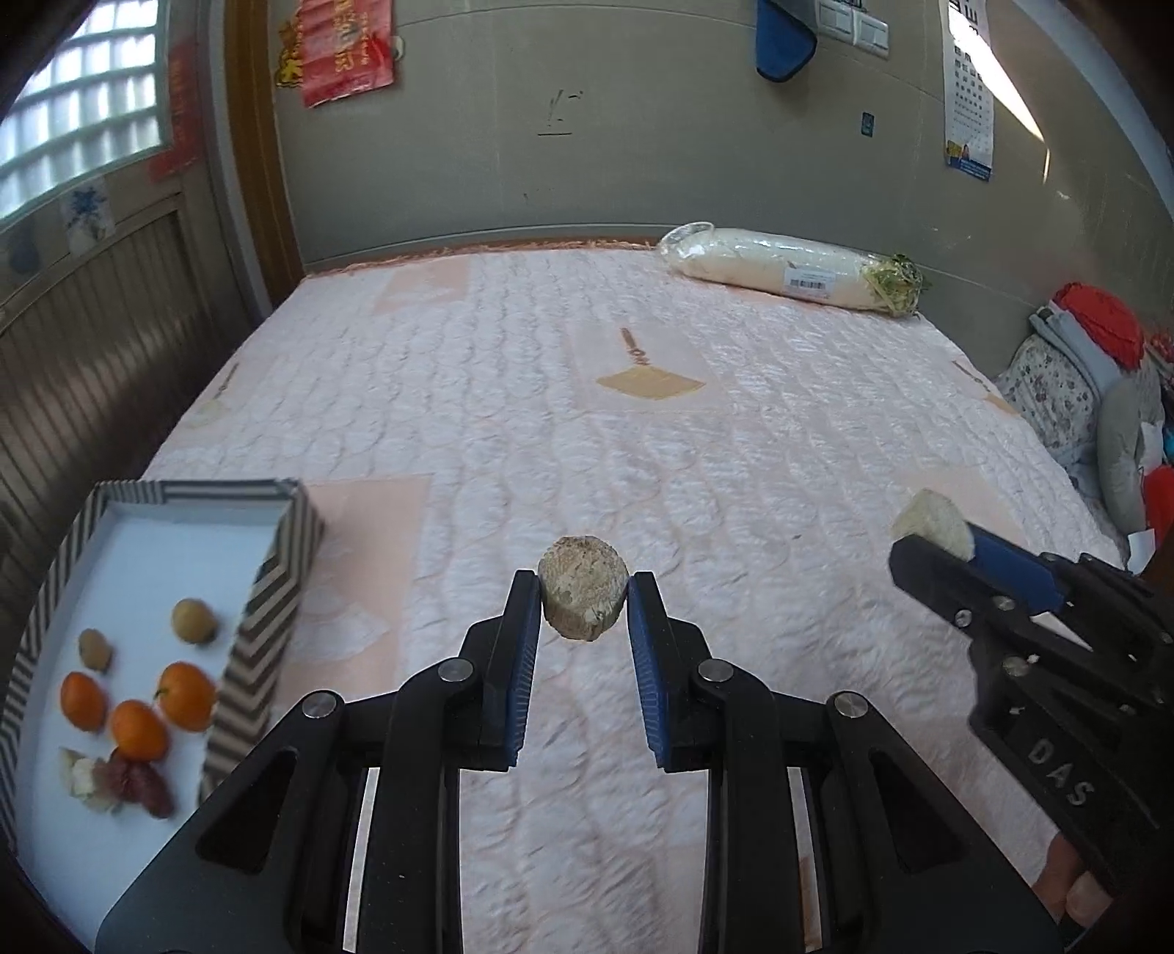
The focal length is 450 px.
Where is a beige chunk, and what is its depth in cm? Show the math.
Pixel: (580, 571)
Opposite edges: (573, 639), (588, 536)
Apparent size = √((588 − 573)² + (639 − 536)²) = 104 px
Physical size ≈ 2.9 cm
Distance = focal length × physical size ÷ apparent size = 450 × 2.9 ÷ 104 = 12.5 cm
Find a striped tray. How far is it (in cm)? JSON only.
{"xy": [266, 617], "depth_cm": 15.3}
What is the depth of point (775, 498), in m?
0.233
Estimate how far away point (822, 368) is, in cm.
33.4
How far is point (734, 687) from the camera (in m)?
0.073
